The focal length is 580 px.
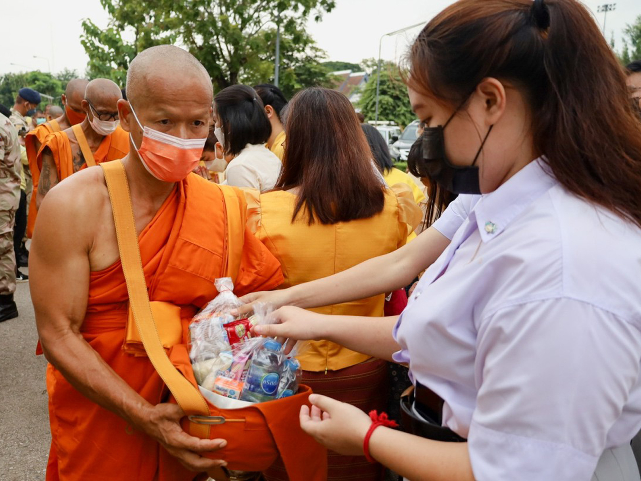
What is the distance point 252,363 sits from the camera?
174 centimetres

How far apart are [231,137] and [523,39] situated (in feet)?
9.86

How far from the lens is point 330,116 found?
2.67 meters

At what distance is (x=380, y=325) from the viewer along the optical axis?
1.76m

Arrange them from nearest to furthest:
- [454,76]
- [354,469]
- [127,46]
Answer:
[454,76] < [354,469] < [127,46]

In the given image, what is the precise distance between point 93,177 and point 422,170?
117 centimetres

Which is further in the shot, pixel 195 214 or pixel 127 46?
pixel 127 46

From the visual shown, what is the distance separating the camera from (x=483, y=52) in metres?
1.15

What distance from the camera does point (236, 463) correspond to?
166cm

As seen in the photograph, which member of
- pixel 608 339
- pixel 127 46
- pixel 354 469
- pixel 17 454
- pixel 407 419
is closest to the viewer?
pixel 608 339

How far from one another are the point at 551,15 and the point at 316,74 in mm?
28705

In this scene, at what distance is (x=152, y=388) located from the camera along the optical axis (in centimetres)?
196

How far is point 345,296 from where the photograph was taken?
2177 mm

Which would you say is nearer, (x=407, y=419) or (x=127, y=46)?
(x=407, y=419)

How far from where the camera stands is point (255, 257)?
2.24m

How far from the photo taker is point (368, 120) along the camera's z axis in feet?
113

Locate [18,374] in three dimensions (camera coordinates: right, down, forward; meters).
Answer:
(-2.56, 1.13, 4.81)

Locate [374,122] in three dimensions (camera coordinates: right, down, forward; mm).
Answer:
(2680, -5894, 28970)

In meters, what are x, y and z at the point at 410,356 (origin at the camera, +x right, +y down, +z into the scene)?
(0.20, 0.25, 1.26)

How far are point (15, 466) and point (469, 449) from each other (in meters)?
3.41

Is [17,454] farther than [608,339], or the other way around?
[17,454]

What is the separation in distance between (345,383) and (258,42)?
53.1 feet

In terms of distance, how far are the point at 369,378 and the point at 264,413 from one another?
121cm
